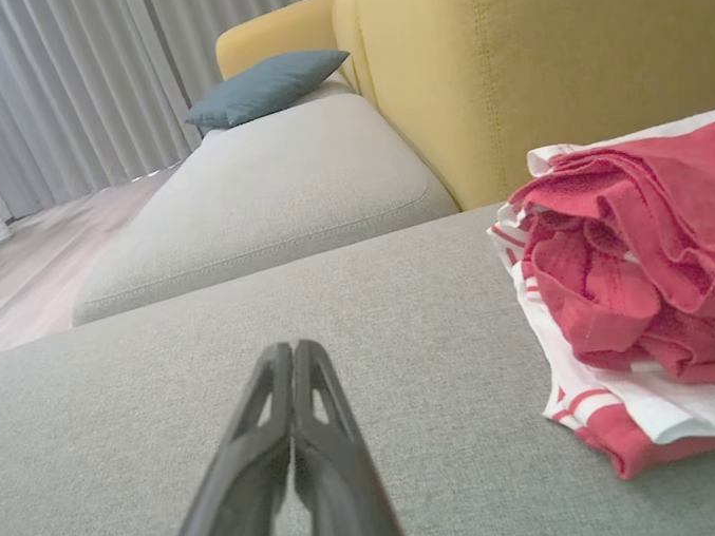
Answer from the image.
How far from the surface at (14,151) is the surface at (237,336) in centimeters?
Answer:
around 417.7 cm
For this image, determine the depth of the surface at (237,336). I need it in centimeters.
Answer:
around 35.5 cm
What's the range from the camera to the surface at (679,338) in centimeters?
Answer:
around 20.8 cm
